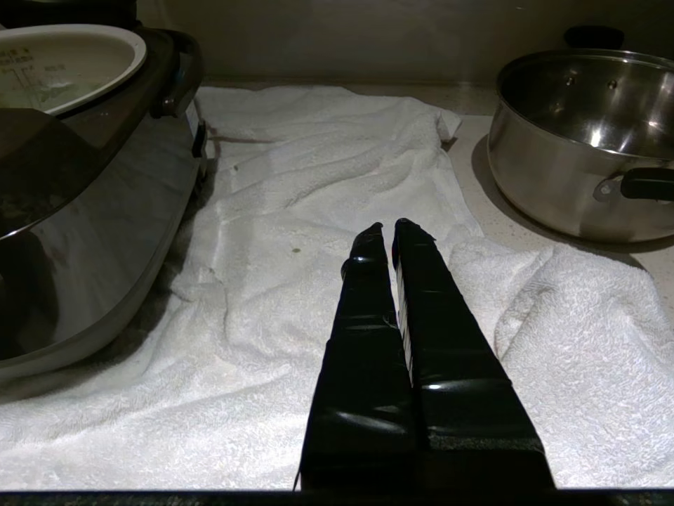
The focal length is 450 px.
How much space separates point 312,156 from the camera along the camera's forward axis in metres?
0.535

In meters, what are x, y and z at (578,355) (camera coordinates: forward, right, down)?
(0.264, 0.145, 0.062)

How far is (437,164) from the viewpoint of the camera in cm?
53.4

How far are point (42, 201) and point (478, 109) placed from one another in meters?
0.550

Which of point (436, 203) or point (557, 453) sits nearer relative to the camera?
point (557, 453)

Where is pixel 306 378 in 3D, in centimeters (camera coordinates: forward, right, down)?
(33.0, -2.2, 9.1)

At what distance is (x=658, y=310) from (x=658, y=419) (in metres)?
0.072

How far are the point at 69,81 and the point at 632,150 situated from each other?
0.626 meters

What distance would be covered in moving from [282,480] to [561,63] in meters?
0.528

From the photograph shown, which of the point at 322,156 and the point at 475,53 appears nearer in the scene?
the point at 322,156

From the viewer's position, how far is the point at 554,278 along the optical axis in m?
0.286

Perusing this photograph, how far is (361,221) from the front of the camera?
1.521 feet

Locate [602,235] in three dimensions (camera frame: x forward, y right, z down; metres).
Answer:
(0.409, 0.248, -0.016)

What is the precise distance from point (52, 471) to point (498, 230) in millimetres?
412

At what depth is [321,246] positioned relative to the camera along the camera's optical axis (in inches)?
16.99

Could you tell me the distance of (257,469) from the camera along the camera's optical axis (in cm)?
28.4

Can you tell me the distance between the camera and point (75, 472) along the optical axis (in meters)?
0.290

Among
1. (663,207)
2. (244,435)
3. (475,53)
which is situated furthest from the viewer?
(475,53)

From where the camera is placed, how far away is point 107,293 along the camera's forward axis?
0.989ft

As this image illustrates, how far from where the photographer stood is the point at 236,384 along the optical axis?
333 mm

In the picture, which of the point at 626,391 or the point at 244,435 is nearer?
the point at 626,391

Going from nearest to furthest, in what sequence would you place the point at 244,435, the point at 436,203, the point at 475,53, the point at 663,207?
the point at 244,435 < the point at 663,207 < the point at 436,203 < the point at 475,53

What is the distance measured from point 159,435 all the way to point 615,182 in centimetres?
40.0
